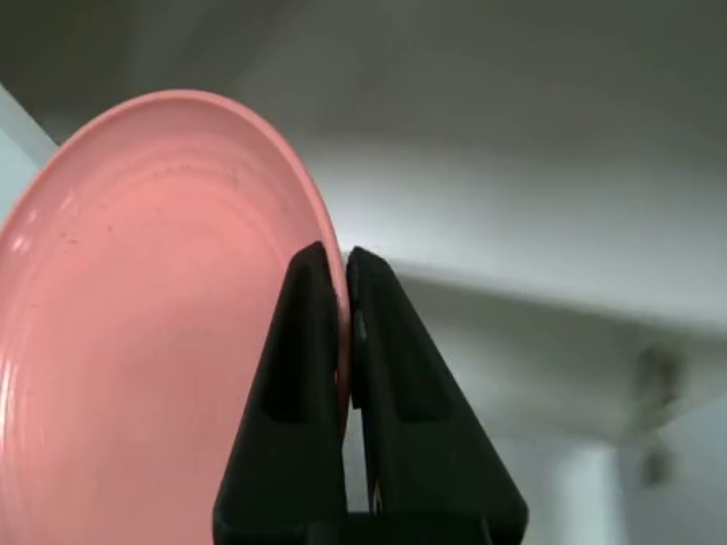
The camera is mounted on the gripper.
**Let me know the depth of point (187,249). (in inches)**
6

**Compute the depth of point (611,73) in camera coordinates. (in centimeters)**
31

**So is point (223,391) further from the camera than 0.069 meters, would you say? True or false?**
true

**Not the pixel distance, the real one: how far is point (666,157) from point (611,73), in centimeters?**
6

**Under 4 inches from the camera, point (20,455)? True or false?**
false

